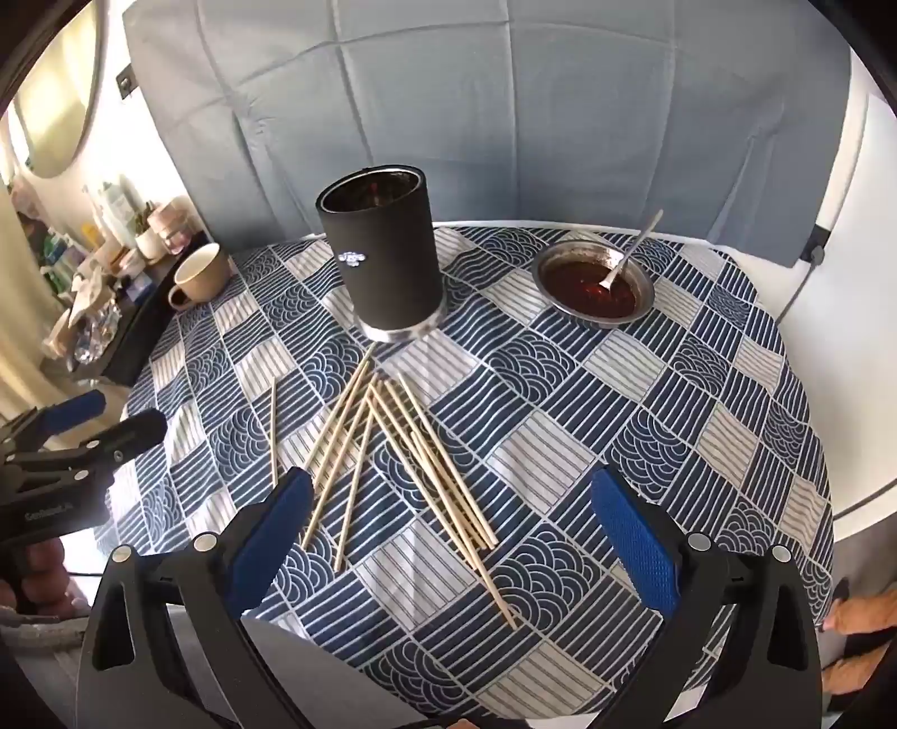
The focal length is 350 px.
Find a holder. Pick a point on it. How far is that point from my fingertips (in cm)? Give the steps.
Where the fingertips would meet: pixel (450, 466), depth ≈ 12.9 cm
Holder: pixel (384, 263), depth ≈ 30.4 cm
Ahead = object depth - fingertip depth = 30.4 - 12.9 = 17.5 cm
Right of the fingertips ≈ -5.8 cm
Down from the fingertips ≈ -13.6 cm
Straight-line distance = √(ahead² + right² + down²) = √(17.5² + (-5.8)² + (-13.6)²) = 22.9 cm
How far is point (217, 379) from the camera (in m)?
0.38
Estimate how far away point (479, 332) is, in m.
0.38
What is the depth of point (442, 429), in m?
0.32
